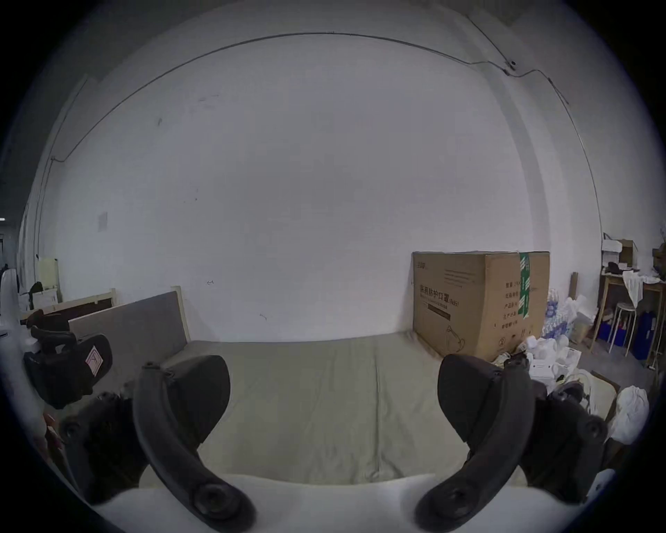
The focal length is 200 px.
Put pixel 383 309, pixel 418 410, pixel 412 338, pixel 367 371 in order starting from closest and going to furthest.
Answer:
pixel 418 410 → pixel 367 371 → pixel 412 338 → pixel 383 309

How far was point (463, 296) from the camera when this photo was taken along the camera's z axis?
26.53 inches

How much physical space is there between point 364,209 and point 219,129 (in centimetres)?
115.4

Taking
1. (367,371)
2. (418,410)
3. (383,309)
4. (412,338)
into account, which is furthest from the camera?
(383,309)

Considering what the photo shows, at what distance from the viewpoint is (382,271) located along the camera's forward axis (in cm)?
113.2

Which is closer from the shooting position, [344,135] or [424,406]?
[424,406]

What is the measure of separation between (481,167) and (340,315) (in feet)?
5.023

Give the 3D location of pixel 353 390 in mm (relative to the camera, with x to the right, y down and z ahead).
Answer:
(77, 462, 640)

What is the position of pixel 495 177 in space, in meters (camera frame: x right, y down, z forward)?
(1.308, -0.720, 1.124)

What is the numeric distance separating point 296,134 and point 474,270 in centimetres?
120.0

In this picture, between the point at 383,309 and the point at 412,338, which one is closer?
the point at 412,338

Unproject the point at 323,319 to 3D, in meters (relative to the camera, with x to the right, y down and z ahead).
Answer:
(-0.058, 0.305, 1.127)

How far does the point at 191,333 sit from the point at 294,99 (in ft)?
5.767

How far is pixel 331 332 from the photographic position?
3.723 feet

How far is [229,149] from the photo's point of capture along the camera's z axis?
1.018 m

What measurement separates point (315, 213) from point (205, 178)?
0.778m

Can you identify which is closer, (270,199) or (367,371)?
(367,371)

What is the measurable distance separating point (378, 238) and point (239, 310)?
0.938 metres

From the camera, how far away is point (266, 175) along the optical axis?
104.9cm

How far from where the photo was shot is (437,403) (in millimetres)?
498

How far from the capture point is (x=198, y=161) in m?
1.007

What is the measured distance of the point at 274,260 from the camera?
1.089 m

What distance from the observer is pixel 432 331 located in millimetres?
917
